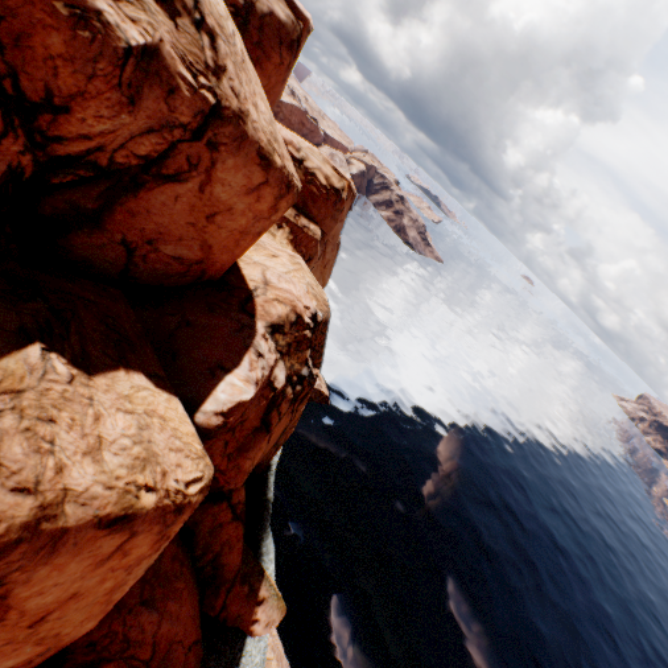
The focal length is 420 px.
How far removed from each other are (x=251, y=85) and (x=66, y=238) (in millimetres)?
10895

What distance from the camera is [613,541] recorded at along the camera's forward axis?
7573cm

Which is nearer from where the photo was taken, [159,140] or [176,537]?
[159,140]

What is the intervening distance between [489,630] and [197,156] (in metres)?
47.3

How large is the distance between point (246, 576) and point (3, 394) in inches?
852

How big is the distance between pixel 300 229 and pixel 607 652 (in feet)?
200

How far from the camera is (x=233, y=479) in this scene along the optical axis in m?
23.0

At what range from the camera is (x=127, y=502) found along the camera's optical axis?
44.6 feet

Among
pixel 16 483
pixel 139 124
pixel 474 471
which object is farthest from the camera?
pixel 474 471

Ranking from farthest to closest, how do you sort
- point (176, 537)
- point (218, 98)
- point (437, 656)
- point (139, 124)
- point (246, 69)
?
point (437, 656), point (176, 537), point (246, 69), point (218, 98), point (139, 124)

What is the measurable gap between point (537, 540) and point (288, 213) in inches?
2170

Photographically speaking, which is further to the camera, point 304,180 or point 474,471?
point 474,471

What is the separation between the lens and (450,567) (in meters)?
43.6

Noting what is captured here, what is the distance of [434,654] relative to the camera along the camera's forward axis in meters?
35.2

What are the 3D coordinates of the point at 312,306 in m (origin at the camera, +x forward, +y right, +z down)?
(27.99, -1.38, -1.85)

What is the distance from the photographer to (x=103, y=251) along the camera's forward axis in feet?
62.2

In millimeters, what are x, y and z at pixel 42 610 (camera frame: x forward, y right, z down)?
(13251, -8600, 8166)

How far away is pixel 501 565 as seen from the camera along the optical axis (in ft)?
162

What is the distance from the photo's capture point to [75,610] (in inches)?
574

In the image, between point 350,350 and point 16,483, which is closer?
point 16,483

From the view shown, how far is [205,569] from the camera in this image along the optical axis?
24.6 metres

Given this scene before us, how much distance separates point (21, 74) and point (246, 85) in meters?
9.71

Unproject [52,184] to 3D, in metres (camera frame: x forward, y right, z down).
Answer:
(14.79, -9.71, -5.22)
